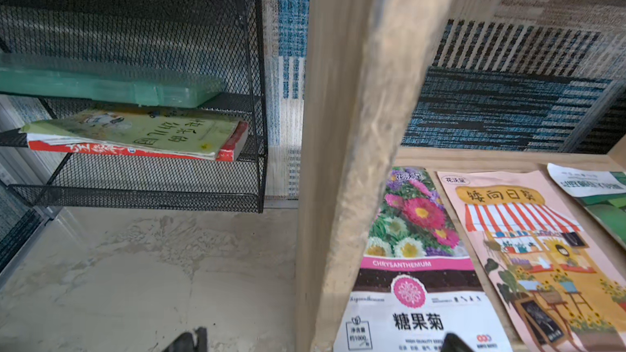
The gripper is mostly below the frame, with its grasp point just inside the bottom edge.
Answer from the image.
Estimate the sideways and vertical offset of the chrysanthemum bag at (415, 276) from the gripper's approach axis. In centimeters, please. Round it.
You'd move 7 cm right and 5 cm down.
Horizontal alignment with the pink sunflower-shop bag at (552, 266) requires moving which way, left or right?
Right!
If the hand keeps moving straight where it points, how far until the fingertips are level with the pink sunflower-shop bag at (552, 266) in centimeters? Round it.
10 cm in the pointing direction.
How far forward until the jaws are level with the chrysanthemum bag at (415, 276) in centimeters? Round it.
Estimated 9 cm.
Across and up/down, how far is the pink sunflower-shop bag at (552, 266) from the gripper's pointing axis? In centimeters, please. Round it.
Move 18 cm right and 6 cm down.
